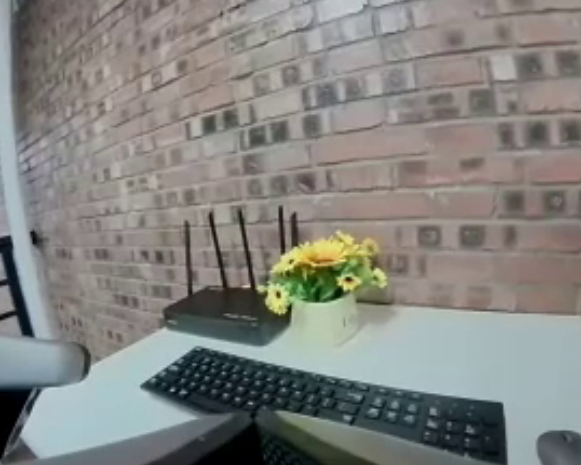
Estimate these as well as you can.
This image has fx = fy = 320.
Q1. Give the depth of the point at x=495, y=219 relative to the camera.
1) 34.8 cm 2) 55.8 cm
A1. 2)

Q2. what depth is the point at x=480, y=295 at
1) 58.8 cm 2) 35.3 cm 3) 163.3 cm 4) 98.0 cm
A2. 1)

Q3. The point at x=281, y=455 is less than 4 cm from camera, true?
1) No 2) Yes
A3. 1)

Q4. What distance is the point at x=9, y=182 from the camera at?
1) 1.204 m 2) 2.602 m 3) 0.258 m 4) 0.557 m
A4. 1)

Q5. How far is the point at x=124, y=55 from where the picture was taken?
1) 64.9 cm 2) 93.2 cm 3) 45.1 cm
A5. 2)

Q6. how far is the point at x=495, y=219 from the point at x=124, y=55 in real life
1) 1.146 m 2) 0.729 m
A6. 1)

